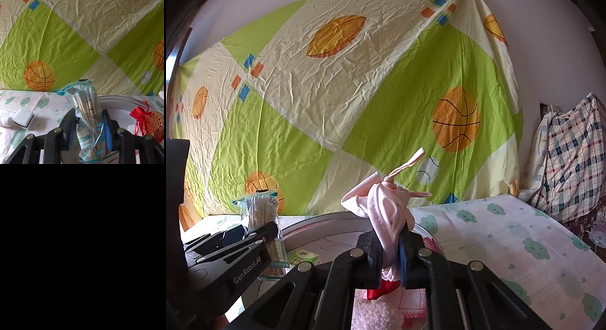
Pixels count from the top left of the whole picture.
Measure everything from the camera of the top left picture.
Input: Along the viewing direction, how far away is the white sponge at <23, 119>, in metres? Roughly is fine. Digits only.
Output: 0.21
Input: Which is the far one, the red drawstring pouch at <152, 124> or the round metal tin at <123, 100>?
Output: round metal tin
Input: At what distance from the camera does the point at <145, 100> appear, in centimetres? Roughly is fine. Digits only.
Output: 34
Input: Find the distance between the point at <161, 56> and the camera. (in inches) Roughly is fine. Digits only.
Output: 12
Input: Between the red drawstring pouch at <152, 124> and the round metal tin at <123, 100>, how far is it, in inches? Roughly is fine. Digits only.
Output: 5
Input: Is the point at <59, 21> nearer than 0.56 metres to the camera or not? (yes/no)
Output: yes
